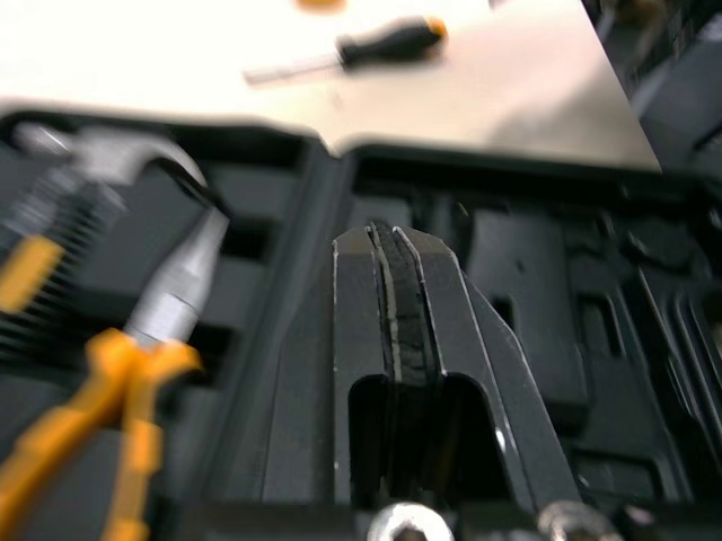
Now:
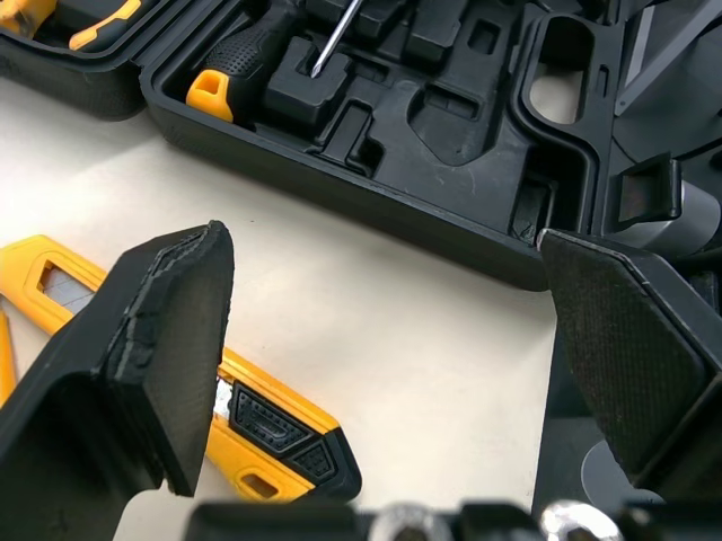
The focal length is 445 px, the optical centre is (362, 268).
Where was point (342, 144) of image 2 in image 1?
out of view
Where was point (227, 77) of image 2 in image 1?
out of view
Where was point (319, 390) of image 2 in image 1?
out of view
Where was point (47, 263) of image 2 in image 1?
out of view
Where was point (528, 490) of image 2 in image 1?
out of view
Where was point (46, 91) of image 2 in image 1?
out of view
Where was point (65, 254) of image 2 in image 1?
out of view
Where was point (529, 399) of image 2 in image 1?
out of view
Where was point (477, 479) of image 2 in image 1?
out of view
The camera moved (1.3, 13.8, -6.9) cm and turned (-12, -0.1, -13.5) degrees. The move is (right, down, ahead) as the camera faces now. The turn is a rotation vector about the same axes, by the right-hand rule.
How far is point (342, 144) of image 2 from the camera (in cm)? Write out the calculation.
Same point in image 1: out of view, so can't triangulate
Estimated depth ≈ 19.7 cm
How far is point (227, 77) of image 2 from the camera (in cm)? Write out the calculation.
Same point in image 1: out of view, so can't triangulate
Estimated depth ≈ 17.9 cm
